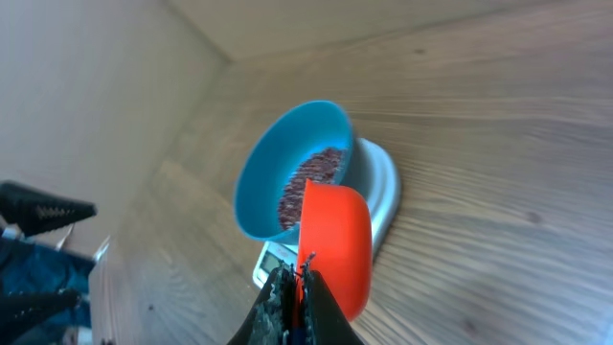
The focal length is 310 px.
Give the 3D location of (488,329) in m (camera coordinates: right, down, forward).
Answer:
(0.140, 0.120, 0.234)

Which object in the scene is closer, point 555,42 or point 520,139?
point 520,139

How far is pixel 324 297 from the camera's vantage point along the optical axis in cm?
7.3

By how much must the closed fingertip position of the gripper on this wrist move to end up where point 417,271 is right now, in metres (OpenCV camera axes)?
(0.106, 0.060, 0.197)

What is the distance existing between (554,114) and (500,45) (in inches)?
4.70

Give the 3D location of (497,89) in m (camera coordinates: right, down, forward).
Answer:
(0.206, -0.087, 0.329)

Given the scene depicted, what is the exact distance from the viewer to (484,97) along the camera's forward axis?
1.102 feet

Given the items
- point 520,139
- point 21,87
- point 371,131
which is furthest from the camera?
point 21,87

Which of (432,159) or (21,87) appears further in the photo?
(21,87)

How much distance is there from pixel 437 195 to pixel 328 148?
143 millimetres

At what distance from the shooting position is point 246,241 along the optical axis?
492 millimetres

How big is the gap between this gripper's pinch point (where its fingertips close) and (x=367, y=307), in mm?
243

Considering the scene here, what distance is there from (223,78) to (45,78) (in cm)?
47.2

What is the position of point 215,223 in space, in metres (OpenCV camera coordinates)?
(-0.166, 0.099, 0.585)

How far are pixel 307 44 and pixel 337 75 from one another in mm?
181

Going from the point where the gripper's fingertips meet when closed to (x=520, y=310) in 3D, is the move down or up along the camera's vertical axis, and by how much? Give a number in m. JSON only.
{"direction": "down", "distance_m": 0.067}

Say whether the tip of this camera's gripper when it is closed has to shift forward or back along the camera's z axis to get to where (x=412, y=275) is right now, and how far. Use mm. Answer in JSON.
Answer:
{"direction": "forward", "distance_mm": 198}

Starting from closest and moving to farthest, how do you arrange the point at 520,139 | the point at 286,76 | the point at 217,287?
the point at 520,139 < the point at 217,287 < the point at 286,76

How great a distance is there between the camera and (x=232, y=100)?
856mm

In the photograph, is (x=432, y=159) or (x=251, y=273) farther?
(x=251, y=273)

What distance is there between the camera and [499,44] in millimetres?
356

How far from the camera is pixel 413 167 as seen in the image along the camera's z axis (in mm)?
352

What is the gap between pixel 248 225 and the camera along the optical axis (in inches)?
13.69

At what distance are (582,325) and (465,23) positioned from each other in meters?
0.362

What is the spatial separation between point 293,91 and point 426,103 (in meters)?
0.318

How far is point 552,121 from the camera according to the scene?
0.909 ft

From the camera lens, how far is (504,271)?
9.66 inches
